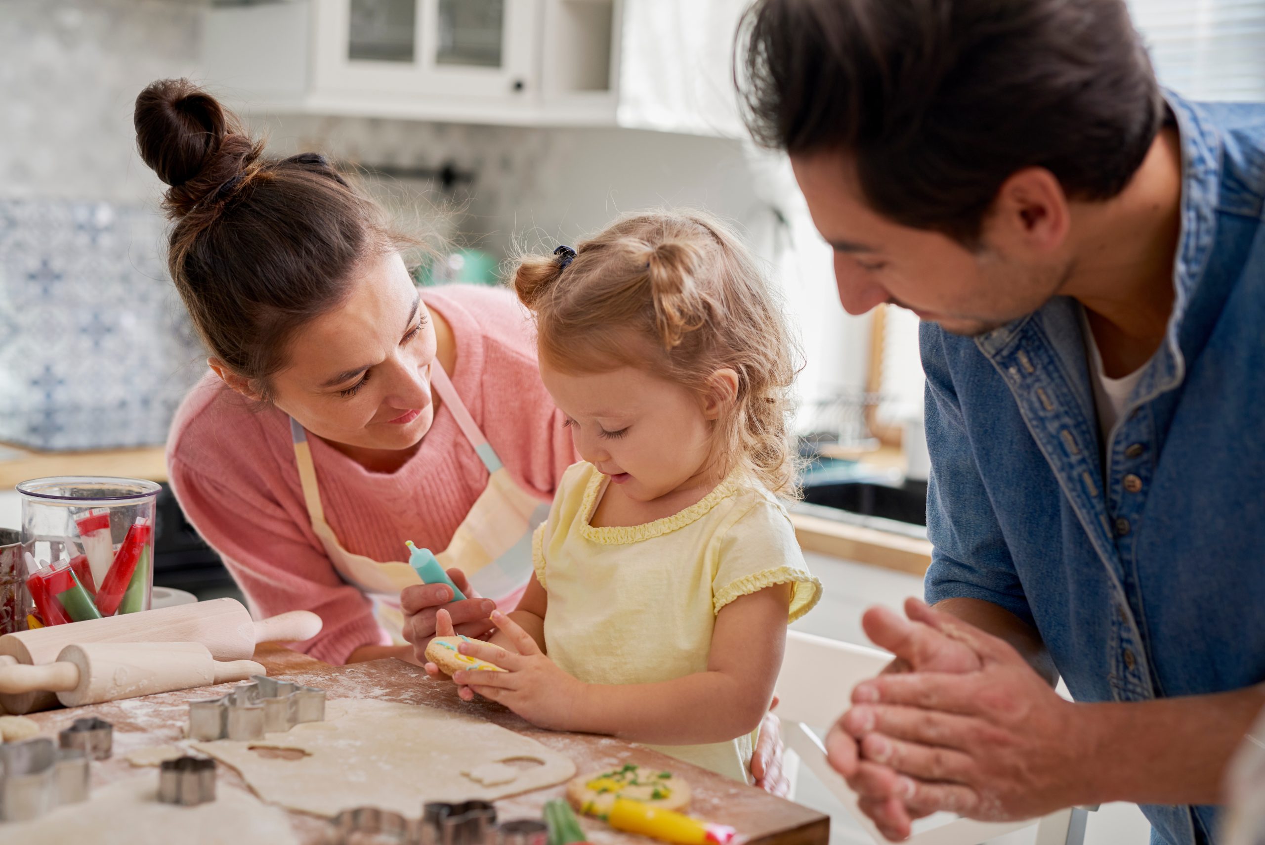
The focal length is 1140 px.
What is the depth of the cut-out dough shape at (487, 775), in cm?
83.9
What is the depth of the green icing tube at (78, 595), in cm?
110.4
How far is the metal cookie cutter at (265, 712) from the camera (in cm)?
91.9
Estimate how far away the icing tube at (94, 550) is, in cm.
114.7
